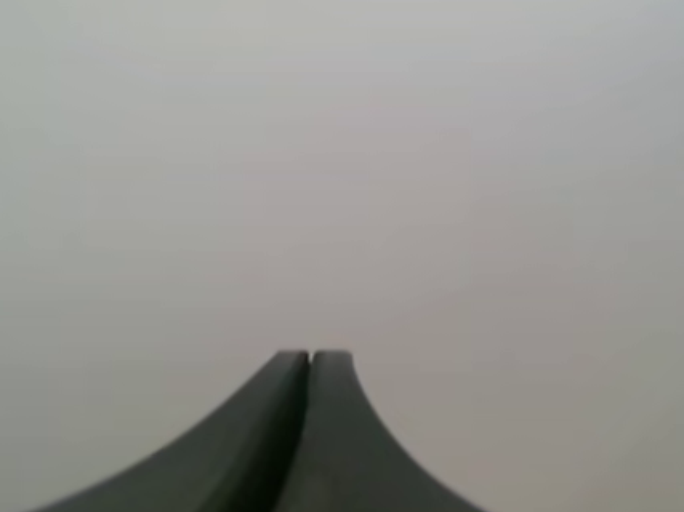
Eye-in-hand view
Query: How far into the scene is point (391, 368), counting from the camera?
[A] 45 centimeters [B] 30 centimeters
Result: A
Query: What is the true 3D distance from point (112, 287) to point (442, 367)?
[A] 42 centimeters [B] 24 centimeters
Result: B
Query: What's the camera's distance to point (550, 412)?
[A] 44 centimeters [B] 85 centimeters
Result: A
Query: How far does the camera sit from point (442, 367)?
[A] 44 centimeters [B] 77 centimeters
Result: A
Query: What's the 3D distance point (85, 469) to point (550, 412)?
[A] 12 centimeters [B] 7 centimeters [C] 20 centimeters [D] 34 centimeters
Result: D
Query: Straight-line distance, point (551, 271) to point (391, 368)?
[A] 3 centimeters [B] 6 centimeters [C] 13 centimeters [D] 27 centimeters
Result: C
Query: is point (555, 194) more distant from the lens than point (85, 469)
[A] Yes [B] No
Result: B
